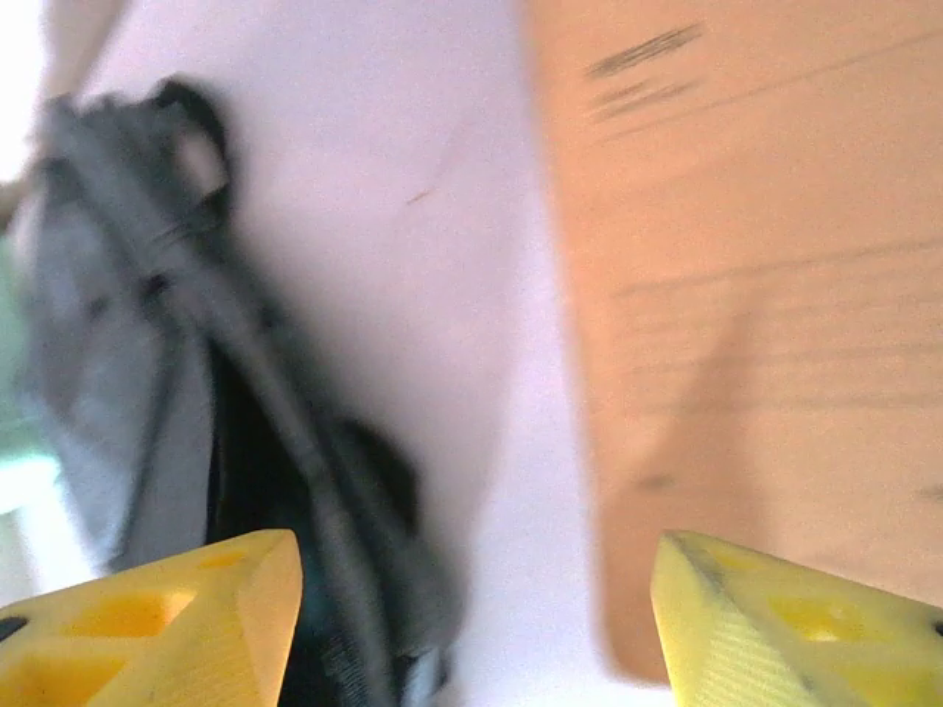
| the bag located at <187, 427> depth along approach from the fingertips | 18.7 cm |
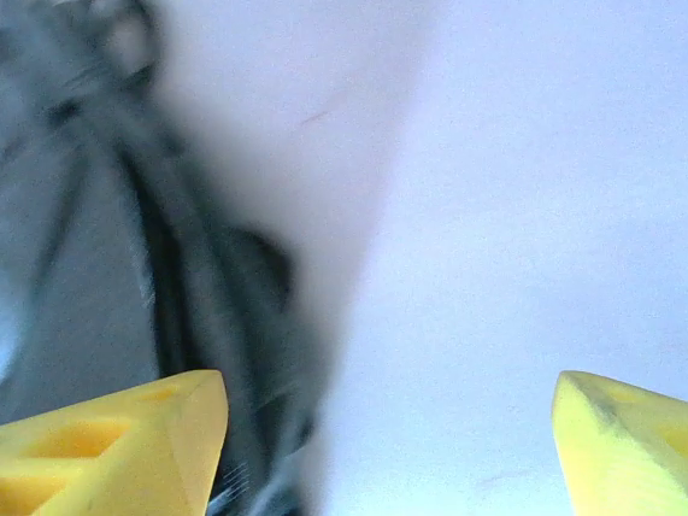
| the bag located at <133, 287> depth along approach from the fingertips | 17.2 cm |
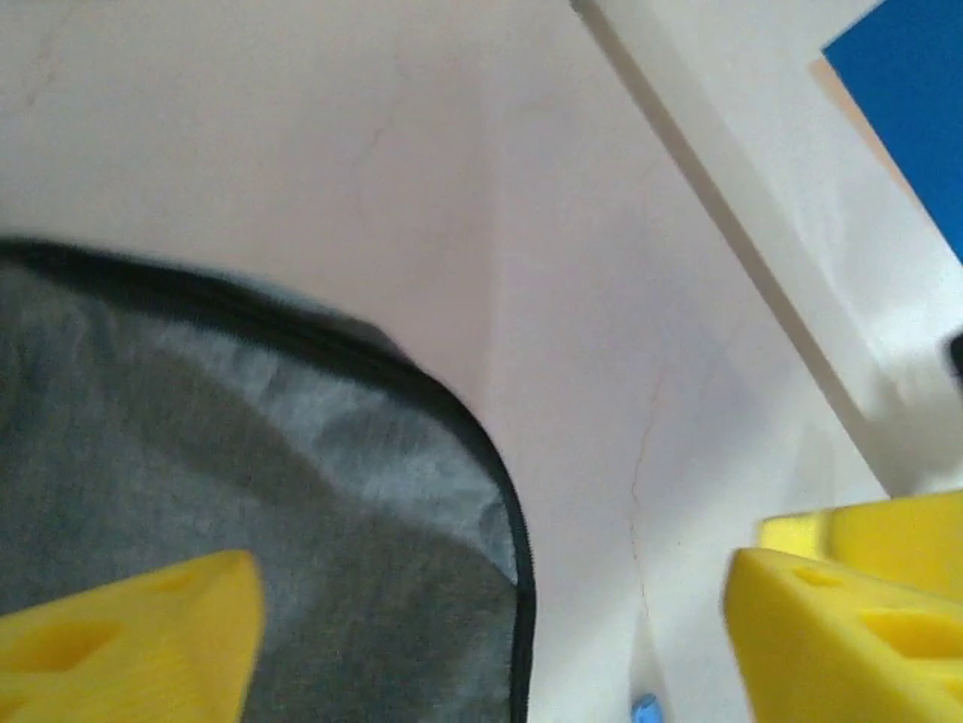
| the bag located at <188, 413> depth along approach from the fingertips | 13.3 cm |
